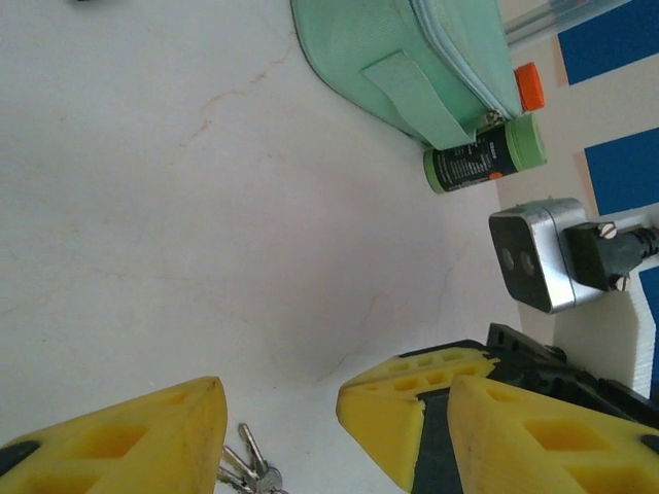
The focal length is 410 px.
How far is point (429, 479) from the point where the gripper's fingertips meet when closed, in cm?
7.9

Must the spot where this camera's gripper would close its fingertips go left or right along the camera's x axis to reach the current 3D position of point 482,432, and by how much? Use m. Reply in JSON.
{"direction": "right", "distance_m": 0.026}

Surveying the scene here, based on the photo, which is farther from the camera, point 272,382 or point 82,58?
point 272,382

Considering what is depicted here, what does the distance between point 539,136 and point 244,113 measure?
0.283m

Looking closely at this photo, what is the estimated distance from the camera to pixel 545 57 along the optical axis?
68.4 centimetres

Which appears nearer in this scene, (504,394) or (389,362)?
(504,394)

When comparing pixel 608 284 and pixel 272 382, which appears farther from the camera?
pixel 272 382

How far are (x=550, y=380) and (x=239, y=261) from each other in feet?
0.469

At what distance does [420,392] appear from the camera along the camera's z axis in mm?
150

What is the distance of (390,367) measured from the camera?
179 mm

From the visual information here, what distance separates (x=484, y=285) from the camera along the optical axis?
0.504 meters

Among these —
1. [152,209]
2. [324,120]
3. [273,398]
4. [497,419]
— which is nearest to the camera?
[497,419]

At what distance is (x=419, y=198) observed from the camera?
39.5 centimetres

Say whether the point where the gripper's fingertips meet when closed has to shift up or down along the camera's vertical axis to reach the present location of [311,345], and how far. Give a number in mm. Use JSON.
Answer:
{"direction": "down", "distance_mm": 23}

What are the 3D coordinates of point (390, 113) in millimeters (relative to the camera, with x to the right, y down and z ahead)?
(50, -109, 338)

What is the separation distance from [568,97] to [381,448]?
2.304 feet

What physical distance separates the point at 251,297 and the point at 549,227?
13.6cm

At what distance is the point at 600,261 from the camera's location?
13.8 cm

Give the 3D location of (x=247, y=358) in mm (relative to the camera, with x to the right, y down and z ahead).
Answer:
(-40, 55, 194)

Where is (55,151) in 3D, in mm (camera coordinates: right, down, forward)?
(-99, -33, 144)

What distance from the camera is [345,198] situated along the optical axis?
290 mm

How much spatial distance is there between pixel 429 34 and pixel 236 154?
14.2cm

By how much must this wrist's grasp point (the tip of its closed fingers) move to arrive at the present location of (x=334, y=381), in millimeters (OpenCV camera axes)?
(0, 47, 147)

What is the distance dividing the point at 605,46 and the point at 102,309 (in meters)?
0.786

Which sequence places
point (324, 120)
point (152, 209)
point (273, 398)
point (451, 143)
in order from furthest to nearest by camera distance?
point (451, 143) > point (324, 120) > point (273, 398) > point (152, 209)

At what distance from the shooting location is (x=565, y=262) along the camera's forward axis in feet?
0.491

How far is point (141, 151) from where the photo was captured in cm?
17.1
